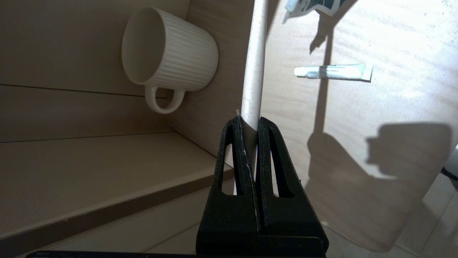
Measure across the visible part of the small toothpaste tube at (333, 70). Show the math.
True size: about 7.5 cm
Endpoints: (295, 68), (372, 73)
Size in pixels = sqrt((372 - 295)^2 + (73 - 68)^2) = 77 px
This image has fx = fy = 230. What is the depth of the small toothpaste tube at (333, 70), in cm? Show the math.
Depth = focal length * true size / size in pixels = 230 * 7.5 / 77 = 22.4 cm
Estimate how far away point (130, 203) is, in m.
0.202
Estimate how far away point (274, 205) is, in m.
0.081
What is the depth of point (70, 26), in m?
0.265
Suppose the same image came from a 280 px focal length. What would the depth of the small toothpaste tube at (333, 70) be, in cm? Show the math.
Depth = focal length * true size / size in pixels = 280 * 7.5 / 77 = 27.3 cm
